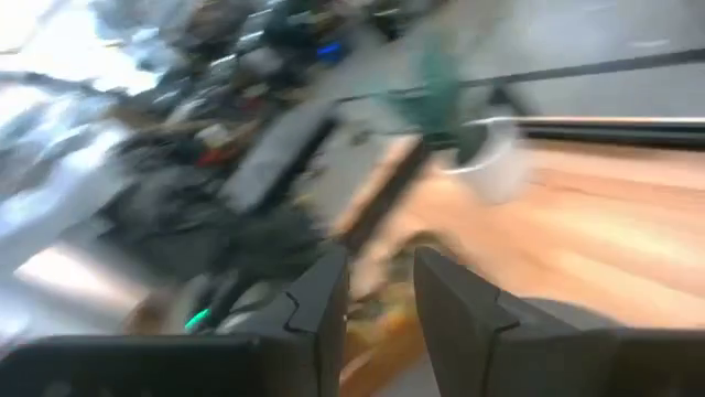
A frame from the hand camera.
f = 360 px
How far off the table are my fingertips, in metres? 0.277 m
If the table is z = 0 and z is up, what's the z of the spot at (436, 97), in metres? 0.165 m
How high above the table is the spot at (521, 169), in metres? 0.025 m
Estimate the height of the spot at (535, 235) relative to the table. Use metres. 0.000 m
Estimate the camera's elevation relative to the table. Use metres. 0.340 m
